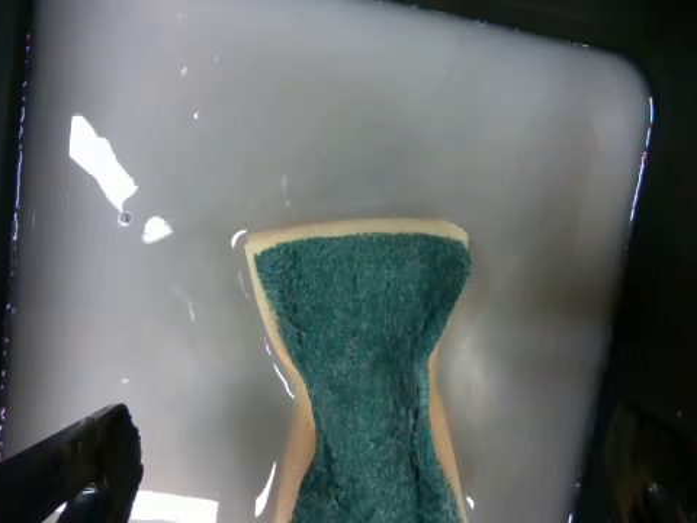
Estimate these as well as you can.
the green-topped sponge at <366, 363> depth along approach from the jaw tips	2.1 cm
